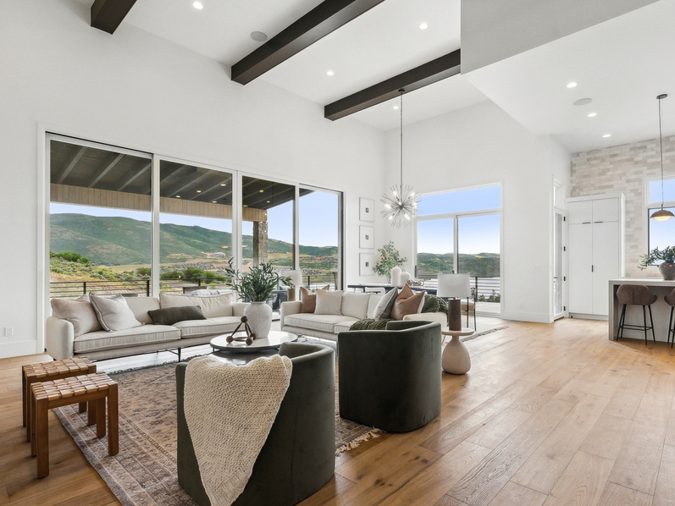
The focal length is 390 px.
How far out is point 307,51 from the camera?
20.1 feet

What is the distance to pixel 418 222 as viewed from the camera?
9211 millimetres

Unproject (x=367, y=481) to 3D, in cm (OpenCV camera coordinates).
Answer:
(15, 114, 192)

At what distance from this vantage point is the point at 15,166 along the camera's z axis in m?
4.68

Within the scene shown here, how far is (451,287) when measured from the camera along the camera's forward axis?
16.6 feet

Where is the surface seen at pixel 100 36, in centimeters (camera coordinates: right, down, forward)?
(-307, -281, 532)

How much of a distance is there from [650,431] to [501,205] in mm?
5774

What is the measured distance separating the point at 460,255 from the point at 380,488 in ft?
23.5

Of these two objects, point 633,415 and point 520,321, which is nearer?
point 633,415

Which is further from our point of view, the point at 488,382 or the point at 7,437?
the point at 488,382

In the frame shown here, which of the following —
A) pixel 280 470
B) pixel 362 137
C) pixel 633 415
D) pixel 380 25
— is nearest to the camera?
pixel 280 470

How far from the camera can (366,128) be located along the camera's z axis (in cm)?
915

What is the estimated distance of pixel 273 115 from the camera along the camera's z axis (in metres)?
7.24

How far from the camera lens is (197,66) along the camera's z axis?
6208 mm

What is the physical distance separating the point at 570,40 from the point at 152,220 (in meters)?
5.68

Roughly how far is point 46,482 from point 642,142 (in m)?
9.50

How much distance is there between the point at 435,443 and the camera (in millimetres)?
2314

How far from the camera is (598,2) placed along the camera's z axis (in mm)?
3812

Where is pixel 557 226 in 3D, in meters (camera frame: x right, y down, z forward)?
(4.30, -0.51, 7.45)

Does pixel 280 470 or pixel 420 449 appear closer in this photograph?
pixel 280 470

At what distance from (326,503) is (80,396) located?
1475mm

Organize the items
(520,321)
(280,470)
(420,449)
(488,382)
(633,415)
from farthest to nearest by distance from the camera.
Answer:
1. (520,321)
2. (488,382)
3. (633,415)
4. (420,449)
5. (280,470)

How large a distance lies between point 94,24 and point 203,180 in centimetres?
233
